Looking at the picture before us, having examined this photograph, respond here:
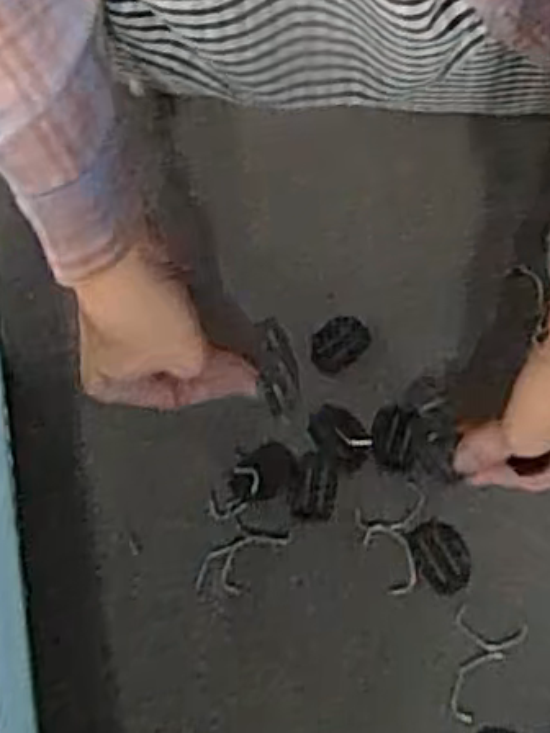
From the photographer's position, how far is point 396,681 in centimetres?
50.6

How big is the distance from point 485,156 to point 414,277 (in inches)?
3.47

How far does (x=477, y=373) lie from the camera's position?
0.546m

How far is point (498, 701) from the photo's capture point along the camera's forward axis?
1.633ft

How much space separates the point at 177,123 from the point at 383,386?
20.1 centimetres

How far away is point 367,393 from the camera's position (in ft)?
1.807

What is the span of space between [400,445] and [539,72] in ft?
0.714

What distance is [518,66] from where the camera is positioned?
518 mm

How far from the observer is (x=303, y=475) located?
1.764ft

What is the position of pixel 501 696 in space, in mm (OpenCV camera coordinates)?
(108, 152, 498)

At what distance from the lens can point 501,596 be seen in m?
0.511

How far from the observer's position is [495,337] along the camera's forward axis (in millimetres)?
549

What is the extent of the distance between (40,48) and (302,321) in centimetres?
24.0

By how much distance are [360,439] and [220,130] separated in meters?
0.203

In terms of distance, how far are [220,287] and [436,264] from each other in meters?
0.125

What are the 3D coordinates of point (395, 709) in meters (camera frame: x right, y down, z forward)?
(0.058, 0.158, 0.502)

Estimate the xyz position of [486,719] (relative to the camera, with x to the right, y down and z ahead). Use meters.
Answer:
(0.100, 0.161, 0.496)

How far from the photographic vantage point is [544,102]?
0.568 meters
